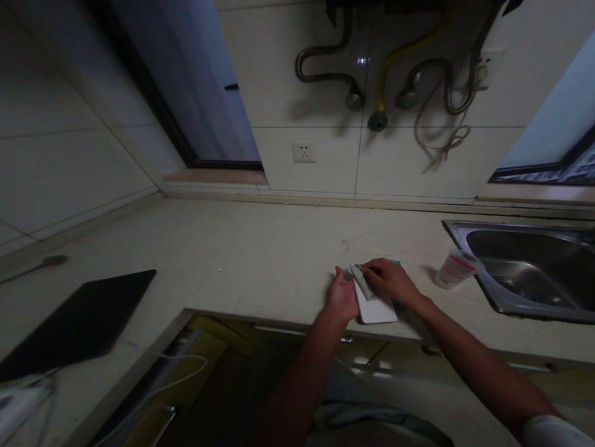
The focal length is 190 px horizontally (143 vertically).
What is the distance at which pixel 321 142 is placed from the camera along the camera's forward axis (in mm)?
647

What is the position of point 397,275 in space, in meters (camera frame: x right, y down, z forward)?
(0.197, 0.137, 0.352)

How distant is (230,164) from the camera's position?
0.936 metres

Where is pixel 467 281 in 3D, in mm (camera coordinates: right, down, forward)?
(416, 191, 412)

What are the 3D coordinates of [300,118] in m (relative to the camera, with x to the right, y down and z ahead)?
(0.012, -0.432, 0.606)

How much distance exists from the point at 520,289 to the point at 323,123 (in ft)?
3.309

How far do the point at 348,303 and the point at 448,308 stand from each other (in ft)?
0.731

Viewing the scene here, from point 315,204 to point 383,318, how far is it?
2.017 feet

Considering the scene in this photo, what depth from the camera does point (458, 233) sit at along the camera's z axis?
0.583 meters

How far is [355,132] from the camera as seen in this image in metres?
0.591

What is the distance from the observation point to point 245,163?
3.009ft

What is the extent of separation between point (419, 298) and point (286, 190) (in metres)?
0.690

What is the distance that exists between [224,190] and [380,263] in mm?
782

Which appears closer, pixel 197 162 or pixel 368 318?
pixel 368 318

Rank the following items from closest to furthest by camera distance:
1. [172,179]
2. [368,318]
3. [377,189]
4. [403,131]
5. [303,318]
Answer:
[368,318], [303,318], [403,131], [377,189], [172,179]

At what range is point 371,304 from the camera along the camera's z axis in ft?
1.217

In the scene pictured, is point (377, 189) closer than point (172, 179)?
Yes

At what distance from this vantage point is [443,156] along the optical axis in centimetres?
54.0

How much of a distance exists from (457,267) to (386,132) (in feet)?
1.769

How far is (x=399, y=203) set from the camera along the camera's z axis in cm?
73.0

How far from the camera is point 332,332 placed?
1.118 ft

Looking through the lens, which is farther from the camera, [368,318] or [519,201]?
[519,201]

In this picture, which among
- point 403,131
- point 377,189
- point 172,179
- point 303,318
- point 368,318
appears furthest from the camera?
point 172,179
